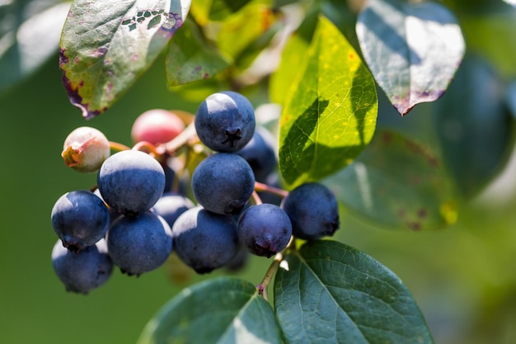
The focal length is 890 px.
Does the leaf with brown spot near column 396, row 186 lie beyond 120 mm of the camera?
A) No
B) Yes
B)
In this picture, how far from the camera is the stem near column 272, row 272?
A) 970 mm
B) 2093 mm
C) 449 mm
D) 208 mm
D)
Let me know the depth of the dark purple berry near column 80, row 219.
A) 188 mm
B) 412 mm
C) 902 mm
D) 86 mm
A)
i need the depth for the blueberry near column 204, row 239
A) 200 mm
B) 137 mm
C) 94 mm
A)
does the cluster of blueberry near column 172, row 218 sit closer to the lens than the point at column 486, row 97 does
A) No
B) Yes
B)
